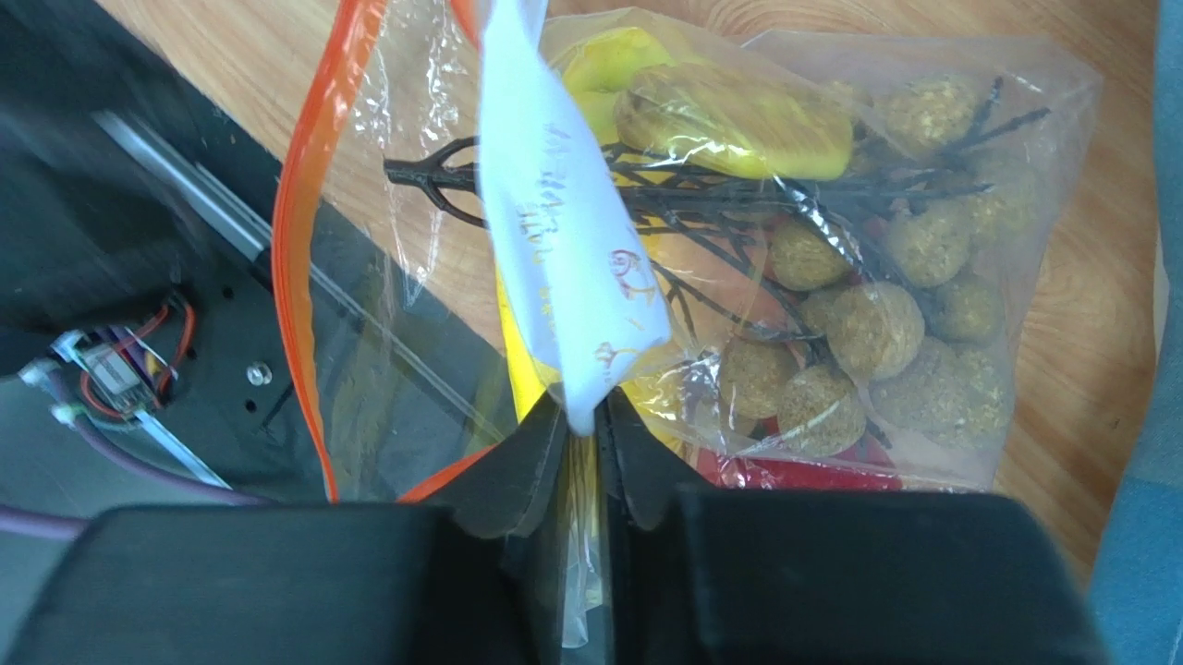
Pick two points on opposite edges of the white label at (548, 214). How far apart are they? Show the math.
Actual size ≈ 2.5 cm
Opposite edges: (491, 238), (615, 188)
Size in pixels = sqrt((615 - 491)^2 + (238 - 188)^2) = 134 px
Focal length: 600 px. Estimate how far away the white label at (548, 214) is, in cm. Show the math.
Distance = focal length * actual size / size in pixels = 600 * 2.5 / 134 = 11.2 cm
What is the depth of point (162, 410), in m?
0.31
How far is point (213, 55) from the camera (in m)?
0.27
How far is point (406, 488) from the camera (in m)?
0.30
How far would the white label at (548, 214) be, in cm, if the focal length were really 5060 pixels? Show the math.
Distance = focal length * actual size / size in pixels = 5060 * 2.5 / 134 = 94.4 cm
